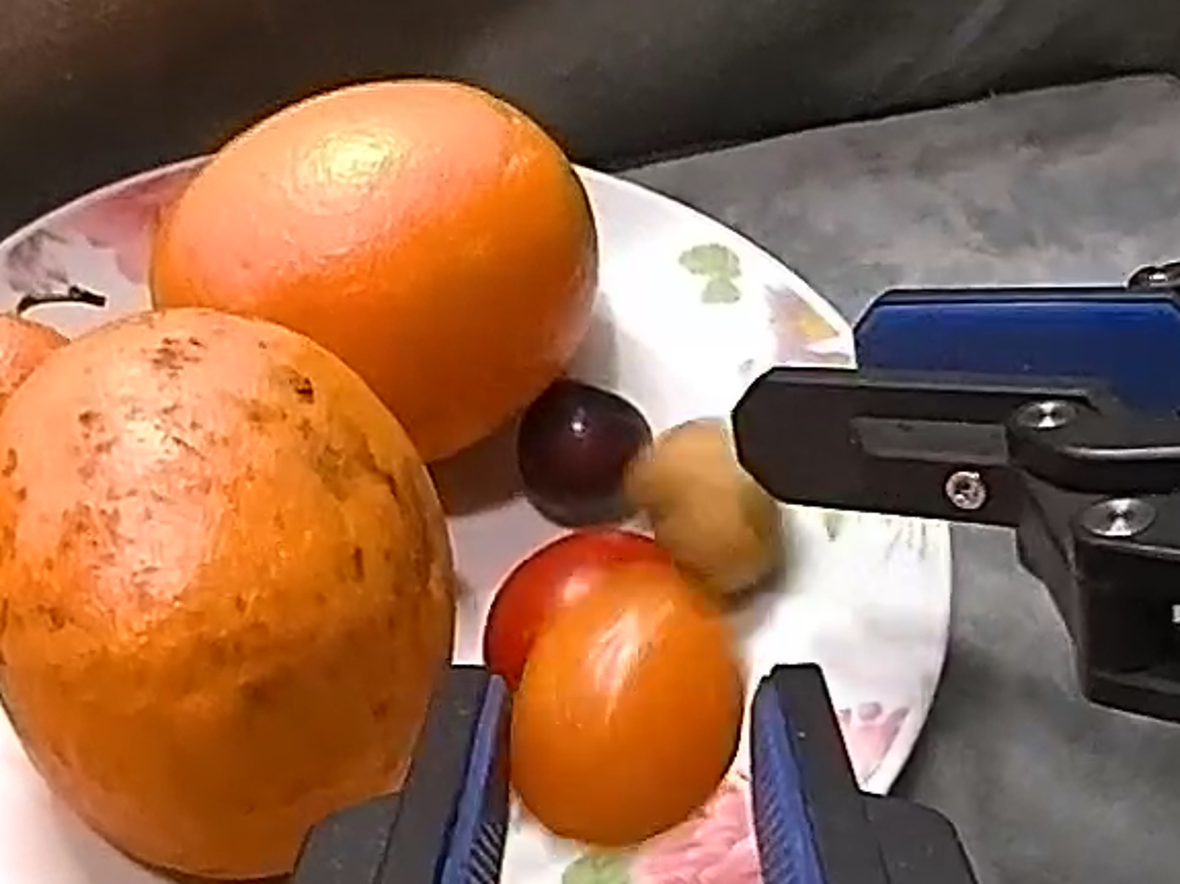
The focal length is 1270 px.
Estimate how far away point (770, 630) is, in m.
0.19
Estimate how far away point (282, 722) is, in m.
0.13
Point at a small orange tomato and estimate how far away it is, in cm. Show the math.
Position in the image: (626, 716)
Opposite edges: (626, 569), (626, 844)
Span in the image = 844 − 569 = 275 px
Actual span ≈ 3.7 cm
Depth = focal length × actual span ÷ span in the image = 1270 × 3.7 ÷ 275 = 17.1 cm
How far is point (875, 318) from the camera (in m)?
0.19
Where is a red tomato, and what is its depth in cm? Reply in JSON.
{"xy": [524, 606], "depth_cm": 17.4}
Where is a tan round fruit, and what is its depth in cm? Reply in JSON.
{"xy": [204, 521], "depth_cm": 12.6}
